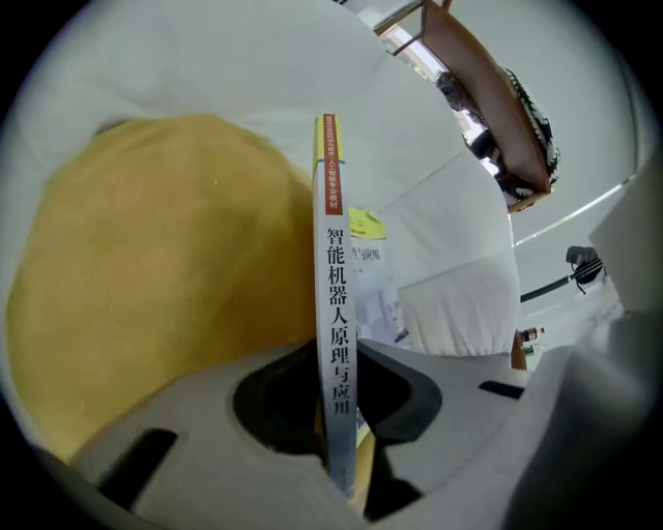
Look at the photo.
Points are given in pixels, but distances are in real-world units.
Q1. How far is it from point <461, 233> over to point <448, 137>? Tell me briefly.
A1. roughly 0.191 m

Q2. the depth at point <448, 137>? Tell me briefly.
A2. 0.207 m or so.

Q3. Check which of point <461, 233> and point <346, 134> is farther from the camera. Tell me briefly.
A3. I'd go with point <461, 233>.

